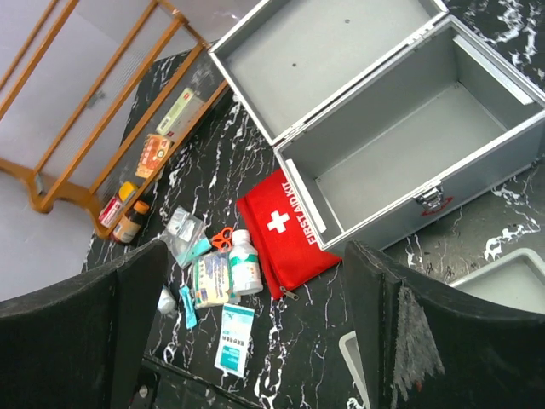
### For my lab report, what is the width of the white bottle at pixel (243,256)? Measure in mm.
~42 mm

### What is the real-world size of the white bottle at pixel (243,256) at its longest? Measure in mm.
~102 mm

